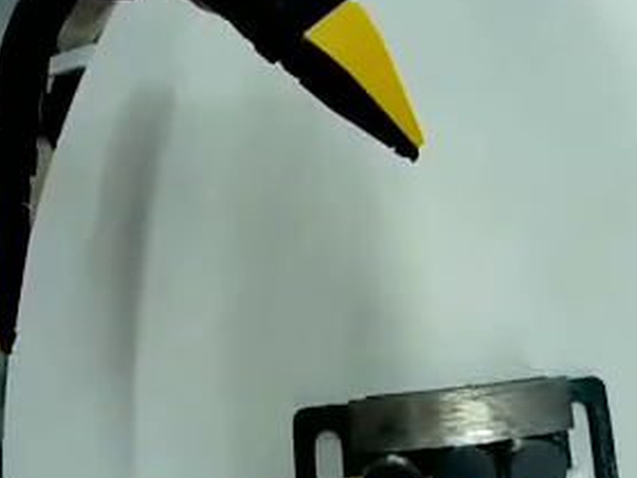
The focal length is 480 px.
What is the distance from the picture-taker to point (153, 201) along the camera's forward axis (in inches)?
10.92

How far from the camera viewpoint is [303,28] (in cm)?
13.1

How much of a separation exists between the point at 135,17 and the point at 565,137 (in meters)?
0.36

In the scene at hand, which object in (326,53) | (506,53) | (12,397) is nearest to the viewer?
(326,53)

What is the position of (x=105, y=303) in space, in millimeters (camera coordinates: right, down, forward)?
(-121, 36, 254)

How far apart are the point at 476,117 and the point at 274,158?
11.8cm

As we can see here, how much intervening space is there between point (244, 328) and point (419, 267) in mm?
90

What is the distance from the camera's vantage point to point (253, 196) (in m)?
0.26

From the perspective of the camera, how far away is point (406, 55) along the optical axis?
290 millimetres

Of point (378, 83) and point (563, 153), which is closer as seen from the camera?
point (378, 83)

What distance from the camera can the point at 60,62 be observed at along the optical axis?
0.68m

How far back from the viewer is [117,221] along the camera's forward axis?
0.909 ft

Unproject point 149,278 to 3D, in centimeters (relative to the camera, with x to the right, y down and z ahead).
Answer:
(-9.4, 2.1, 25.5)

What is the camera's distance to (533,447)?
0.13 meters

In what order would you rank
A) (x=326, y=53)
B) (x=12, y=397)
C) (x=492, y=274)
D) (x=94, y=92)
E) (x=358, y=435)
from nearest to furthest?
(x=326, y=53), (x=358, y=435), (x=492, y=274), (x=12, y=397), (x=94, y=92)

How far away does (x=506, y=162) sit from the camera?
243 millimetres

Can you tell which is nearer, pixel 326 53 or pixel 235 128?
pixel 326 53

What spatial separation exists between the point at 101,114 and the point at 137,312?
0.538 feet

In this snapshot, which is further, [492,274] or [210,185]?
[210,185]

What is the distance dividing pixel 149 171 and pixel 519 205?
0.22 m

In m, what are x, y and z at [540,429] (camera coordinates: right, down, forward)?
(0.075, 0.065, 0.144)

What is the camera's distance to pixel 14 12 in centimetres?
12.1

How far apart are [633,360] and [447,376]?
0.09 metres
